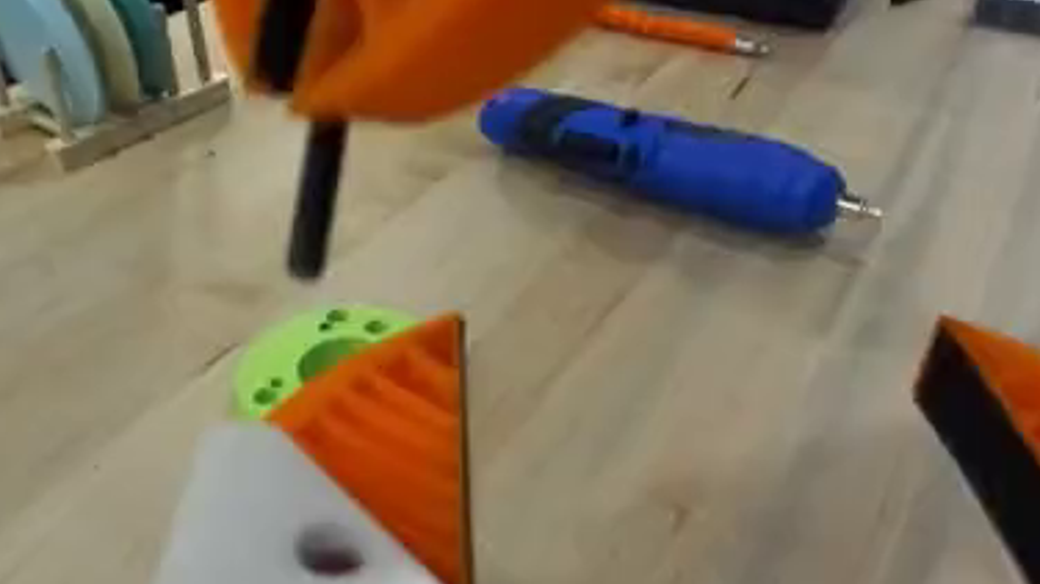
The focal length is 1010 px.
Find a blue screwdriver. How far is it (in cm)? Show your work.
Position in the image: (731, 175)
Edge pixels: (671, 202), (691, 122)
Size in the image = √((691 − 671)² + (202 − 122)²) = 82 px
True size ≈ 4.4 cm
Distance from the camera = focal length × true size ÷ size in the image = 1010 × 4.4 ÷ 82 = 54.2 cm
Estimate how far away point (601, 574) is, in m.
0.36
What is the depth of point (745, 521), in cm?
37.5
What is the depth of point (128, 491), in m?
0.39
